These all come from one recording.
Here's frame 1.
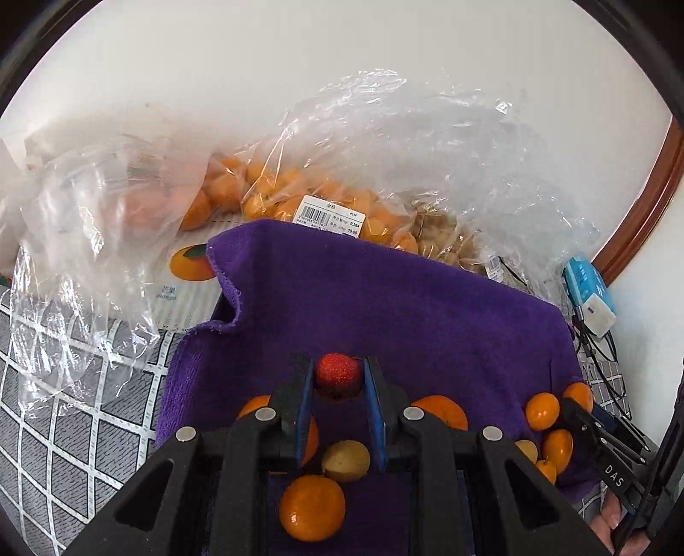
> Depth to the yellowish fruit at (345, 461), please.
11.0 centimeters.
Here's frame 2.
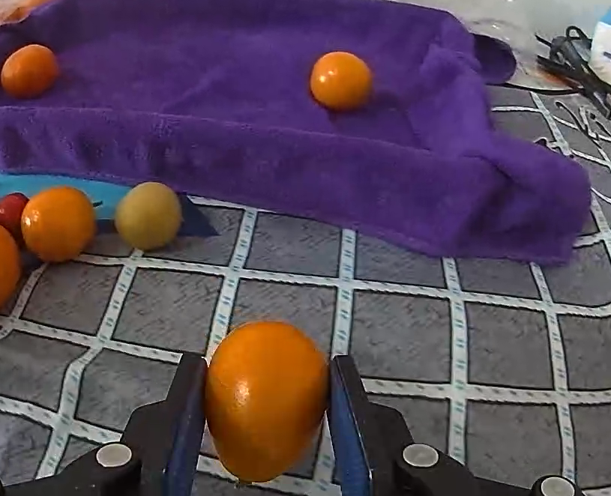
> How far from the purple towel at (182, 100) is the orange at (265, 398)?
20.8 centimeters.
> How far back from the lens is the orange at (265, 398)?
9.6 centimeters.
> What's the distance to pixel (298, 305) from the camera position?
16.7 centimeters.
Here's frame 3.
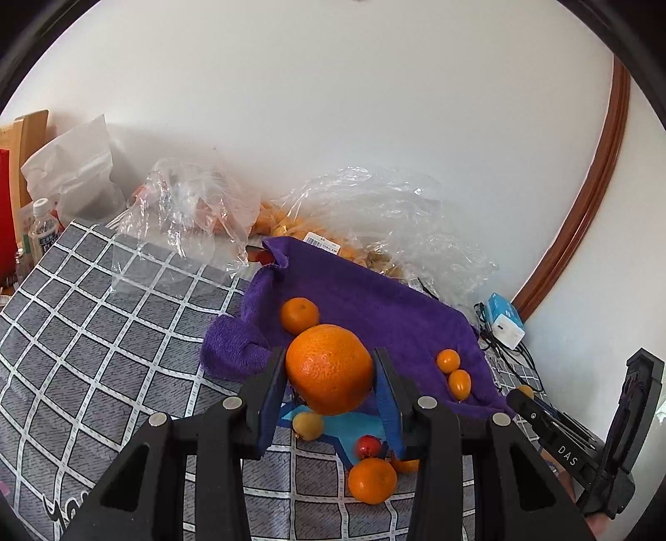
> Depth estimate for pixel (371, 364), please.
10.6 centimeters.
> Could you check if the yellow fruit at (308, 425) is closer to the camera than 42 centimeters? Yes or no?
Yes.
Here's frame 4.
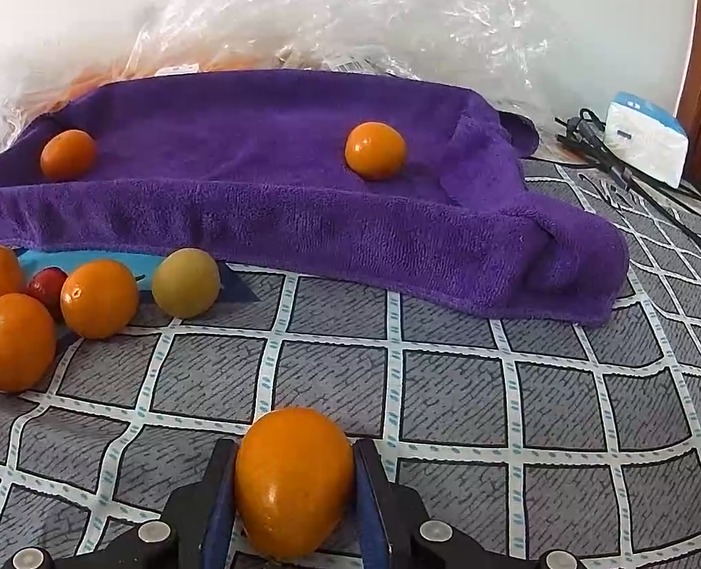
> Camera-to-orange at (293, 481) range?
8.8 centimeters.
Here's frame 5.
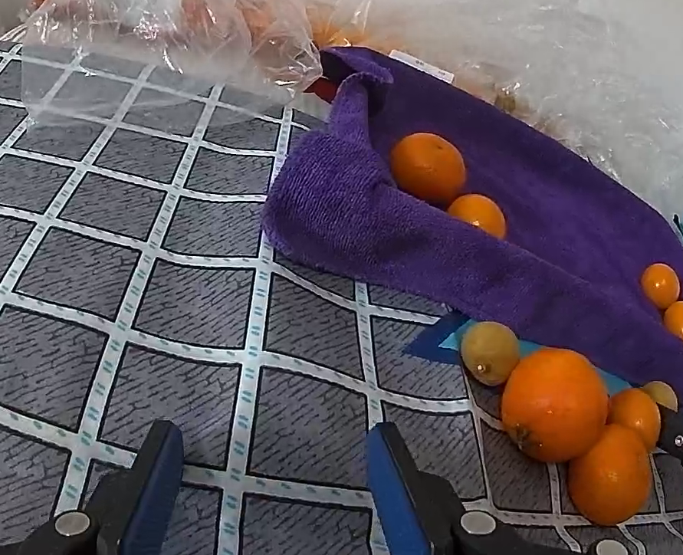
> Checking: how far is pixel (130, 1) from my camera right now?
23.5 centimeters.
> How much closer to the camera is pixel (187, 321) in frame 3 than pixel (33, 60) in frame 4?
18.8 centimeters.
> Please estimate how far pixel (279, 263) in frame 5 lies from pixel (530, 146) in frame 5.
27.6 centimeters.
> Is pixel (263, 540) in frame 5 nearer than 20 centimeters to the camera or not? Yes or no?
Yes.
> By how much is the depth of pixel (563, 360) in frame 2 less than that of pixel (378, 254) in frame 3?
29.3 centimeters.
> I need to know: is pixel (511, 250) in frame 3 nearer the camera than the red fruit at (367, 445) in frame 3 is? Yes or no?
No.
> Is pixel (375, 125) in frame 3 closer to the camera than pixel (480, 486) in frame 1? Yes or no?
No.
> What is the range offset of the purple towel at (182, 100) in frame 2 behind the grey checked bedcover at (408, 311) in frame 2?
8.8 centimeters.
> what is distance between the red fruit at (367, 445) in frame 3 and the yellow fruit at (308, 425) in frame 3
5.3 centimeters.
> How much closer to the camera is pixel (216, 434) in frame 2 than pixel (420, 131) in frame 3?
28.8 centimeters.
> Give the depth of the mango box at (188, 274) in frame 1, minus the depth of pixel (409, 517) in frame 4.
10.3 centimeters.
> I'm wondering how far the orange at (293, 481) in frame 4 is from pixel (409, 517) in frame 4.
2.8 centimeters.
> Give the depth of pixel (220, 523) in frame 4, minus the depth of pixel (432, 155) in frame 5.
-16.1 centimeters.
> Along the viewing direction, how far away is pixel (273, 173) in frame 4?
23.7 centimeters.
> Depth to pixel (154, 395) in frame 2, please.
13.9 centimeters.
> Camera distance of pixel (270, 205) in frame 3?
40.4 centimeters.
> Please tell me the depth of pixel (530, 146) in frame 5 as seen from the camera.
35.7 centimeters.
